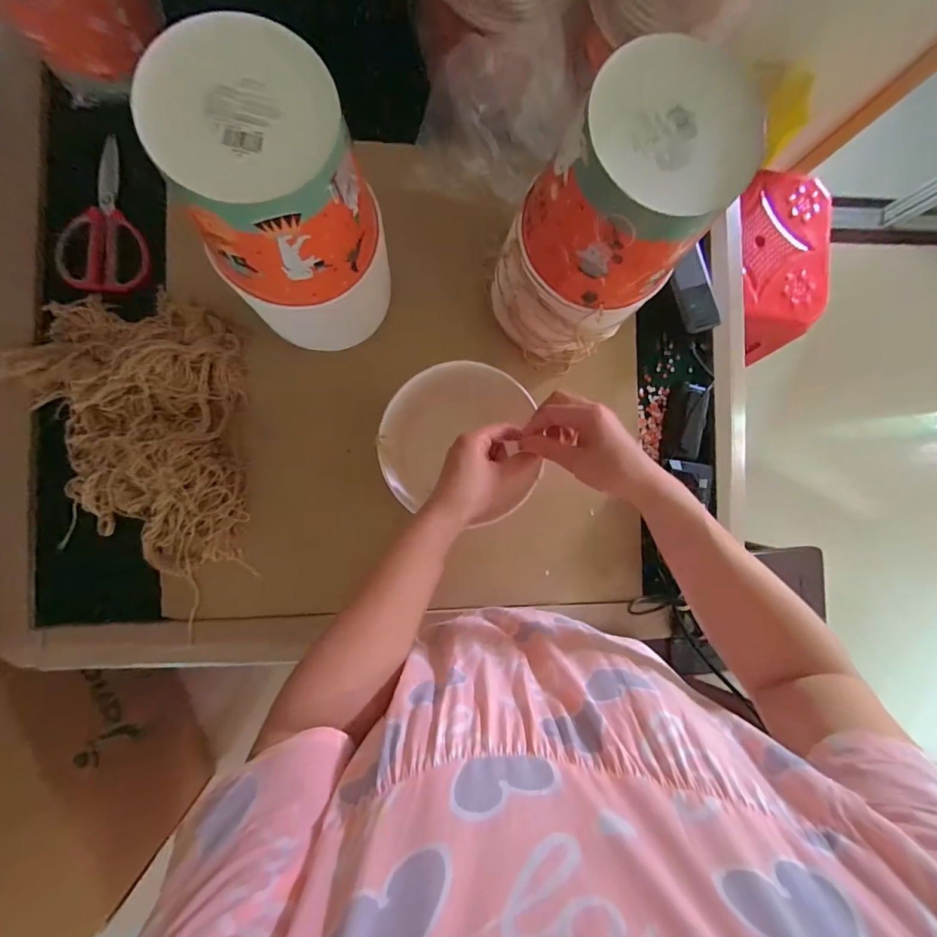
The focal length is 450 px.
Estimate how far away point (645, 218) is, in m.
0.372
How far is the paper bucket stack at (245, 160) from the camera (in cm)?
42.8
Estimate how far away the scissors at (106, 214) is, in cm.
51.9
